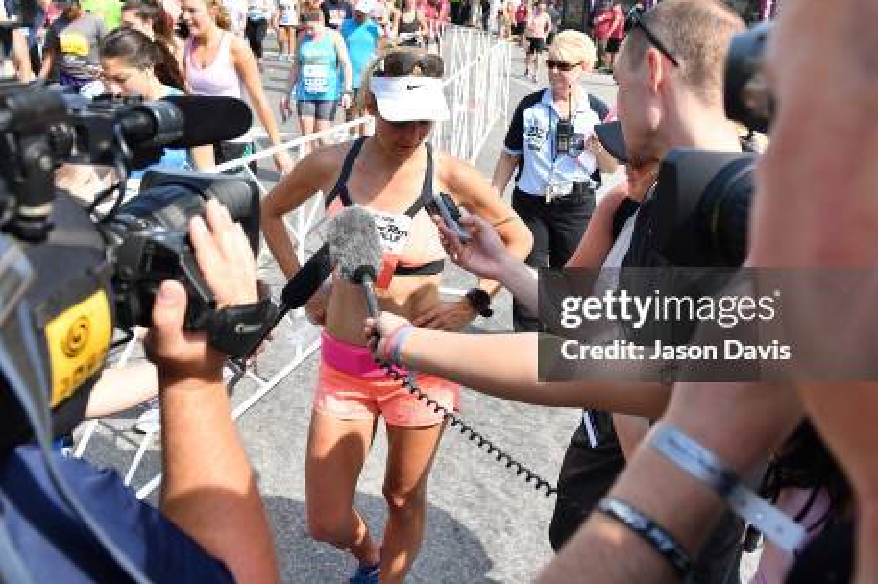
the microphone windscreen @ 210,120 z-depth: 1.523 metres
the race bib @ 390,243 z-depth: 2.584 metres
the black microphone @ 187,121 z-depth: 1.471 metres
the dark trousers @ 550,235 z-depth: 3.921 metres
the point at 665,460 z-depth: 1.274 metres
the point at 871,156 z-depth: 0.930 metres
